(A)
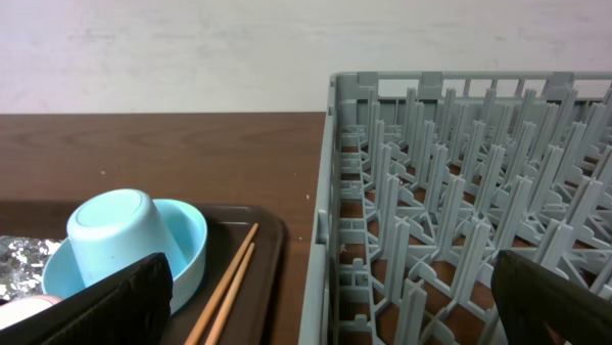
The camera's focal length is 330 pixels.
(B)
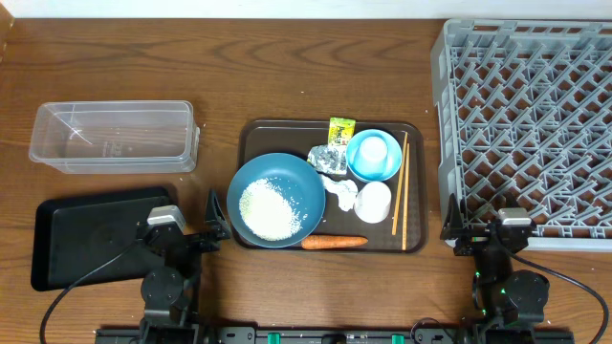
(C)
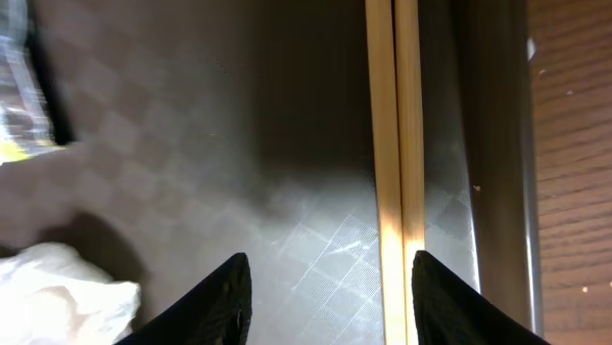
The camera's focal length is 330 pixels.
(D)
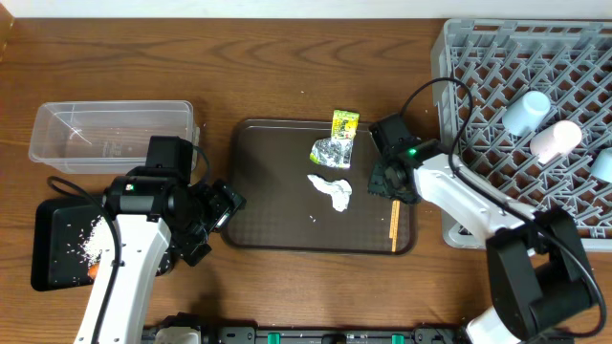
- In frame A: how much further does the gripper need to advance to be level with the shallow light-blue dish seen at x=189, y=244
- 17.3 cm
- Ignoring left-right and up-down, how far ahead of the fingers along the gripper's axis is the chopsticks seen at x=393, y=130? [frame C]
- 2.4 cm
